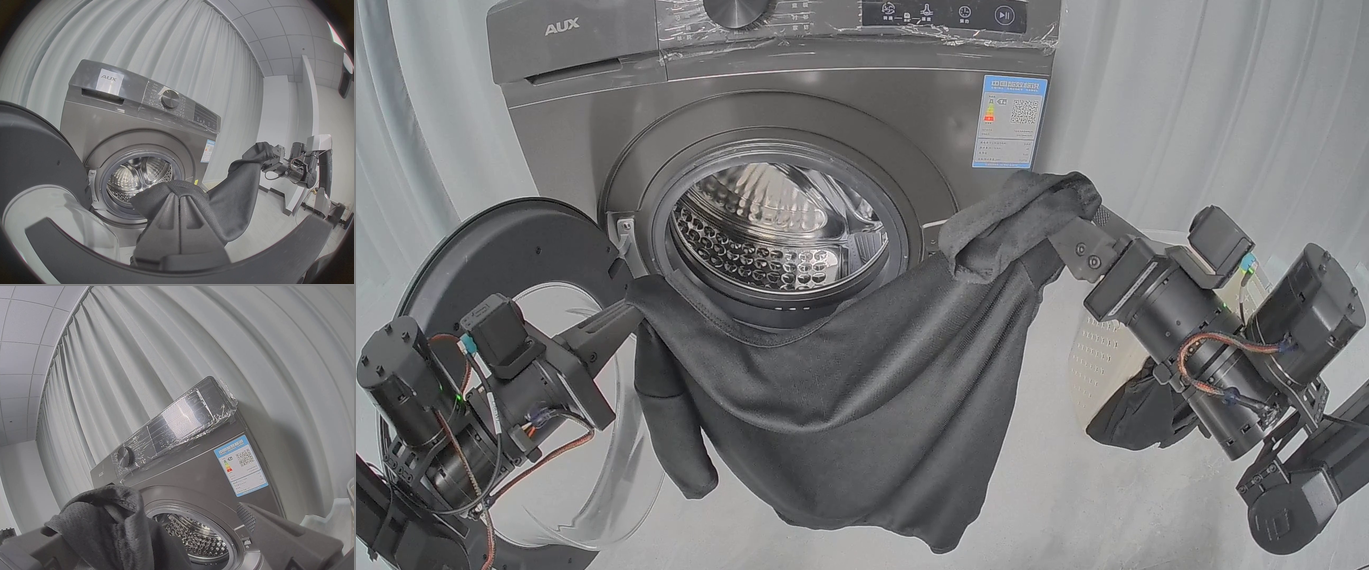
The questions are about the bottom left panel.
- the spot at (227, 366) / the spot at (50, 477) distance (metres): 3.930
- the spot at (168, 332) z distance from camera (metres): 0.778
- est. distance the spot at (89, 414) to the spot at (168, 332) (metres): 0.987
